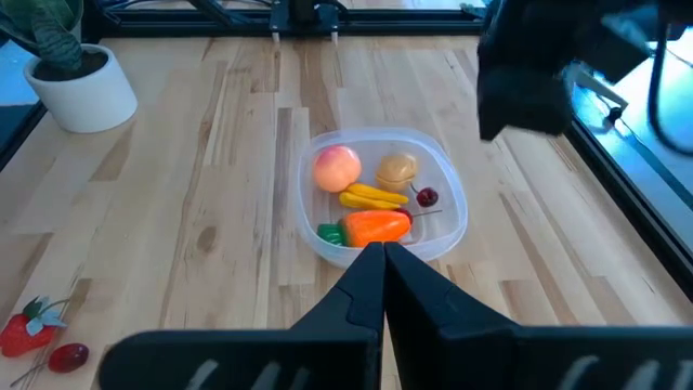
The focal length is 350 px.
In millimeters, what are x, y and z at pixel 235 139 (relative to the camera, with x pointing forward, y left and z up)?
(474, 156, 79)

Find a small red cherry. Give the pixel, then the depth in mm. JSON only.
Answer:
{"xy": [427, 197], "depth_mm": 386}

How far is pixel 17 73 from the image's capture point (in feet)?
1.792

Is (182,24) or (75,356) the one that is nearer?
(75,356)

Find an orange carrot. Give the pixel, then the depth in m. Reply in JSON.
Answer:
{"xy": [377, 225], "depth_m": 0.337}

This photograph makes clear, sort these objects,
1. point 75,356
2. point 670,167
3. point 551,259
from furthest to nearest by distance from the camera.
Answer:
point 670,167, point 551,259, point 75,356

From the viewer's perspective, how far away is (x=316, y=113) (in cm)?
52.3

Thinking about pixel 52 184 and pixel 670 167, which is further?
pixel 670 167

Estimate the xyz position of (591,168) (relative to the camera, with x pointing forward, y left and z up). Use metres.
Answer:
(0.454, -0.313, 0.038)

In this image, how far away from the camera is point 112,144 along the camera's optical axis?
17.82 inches

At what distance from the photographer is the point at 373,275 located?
0.261 ft

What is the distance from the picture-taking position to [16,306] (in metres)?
0.305

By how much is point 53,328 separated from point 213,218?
154 mm

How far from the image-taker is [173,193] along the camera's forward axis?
380mm

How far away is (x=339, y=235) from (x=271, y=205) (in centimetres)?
8.8

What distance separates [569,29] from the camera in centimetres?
24.1

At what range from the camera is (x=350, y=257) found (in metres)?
0.330

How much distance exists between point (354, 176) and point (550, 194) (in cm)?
22.8

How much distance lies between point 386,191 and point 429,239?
74 millimetres

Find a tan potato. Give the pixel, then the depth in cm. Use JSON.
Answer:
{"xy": [397, 169], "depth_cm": 38.9}
